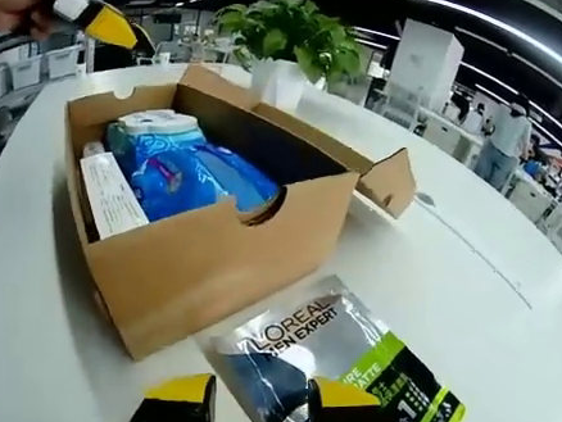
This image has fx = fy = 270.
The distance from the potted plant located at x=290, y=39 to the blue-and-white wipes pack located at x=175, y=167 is 50.8 cm.
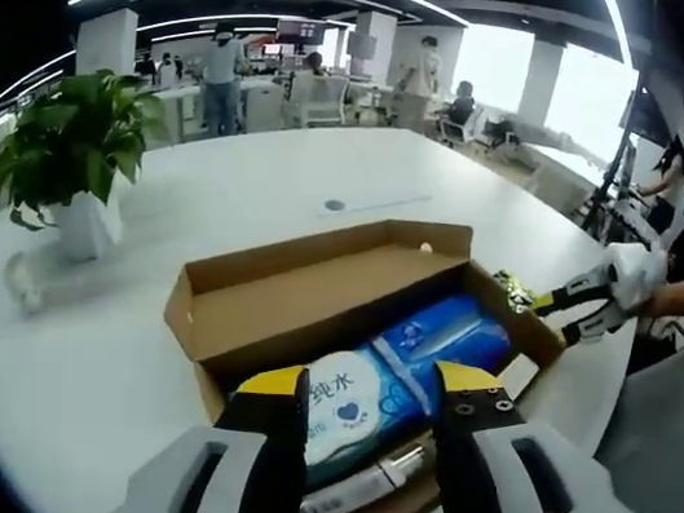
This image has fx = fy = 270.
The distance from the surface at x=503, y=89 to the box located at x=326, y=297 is 561.0 cm.
